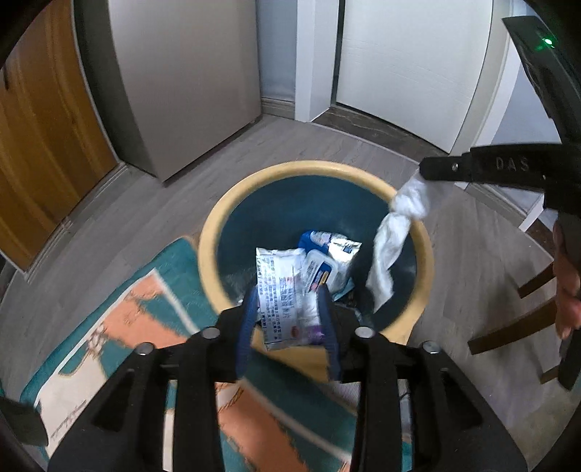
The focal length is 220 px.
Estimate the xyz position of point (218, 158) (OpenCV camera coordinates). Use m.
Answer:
(-0.250, -0.288, 0.751)

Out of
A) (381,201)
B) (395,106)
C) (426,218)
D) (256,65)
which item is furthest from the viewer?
(395,106)

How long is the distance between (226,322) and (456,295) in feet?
1.976

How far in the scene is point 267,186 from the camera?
0.968ft

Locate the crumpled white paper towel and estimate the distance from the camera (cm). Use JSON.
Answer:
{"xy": [395, 236], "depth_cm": 16.3}

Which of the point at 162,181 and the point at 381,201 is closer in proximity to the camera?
the point at 381,201

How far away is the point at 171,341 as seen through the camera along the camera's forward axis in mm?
187

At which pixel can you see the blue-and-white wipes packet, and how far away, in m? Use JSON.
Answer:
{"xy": [322, 269], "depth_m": 0.363}

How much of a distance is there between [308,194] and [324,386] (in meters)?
0.256

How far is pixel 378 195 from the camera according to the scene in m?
0.282

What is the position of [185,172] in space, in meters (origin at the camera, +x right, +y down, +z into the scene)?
(-0.360, -0.231, 0.711)

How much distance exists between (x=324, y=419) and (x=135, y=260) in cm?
58.1

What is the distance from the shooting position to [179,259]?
0.804 ft

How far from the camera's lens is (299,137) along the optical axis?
0.838 meters

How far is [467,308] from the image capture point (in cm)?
42.4

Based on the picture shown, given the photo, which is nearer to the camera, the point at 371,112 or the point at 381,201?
the point at 381,201

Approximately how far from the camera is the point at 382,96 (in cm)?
90.0

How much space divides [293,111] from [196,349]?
1.043 metres

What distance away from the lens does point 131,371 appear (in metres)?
0.052
